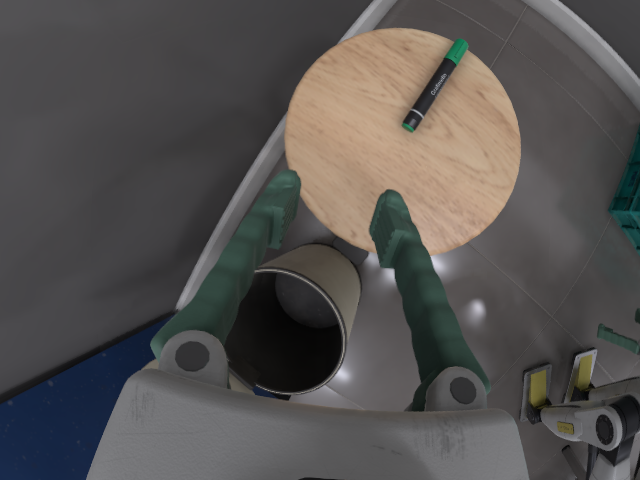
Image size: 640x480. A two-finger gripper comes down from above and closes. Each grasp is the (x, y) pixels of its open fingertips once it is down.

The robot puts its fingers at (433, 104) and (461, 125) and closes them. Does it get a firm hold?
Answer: No

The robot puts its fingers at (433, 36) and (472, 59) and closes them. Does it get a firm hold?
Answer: No

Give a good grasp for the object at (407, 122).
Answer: [[421, 76], [450, 94]]

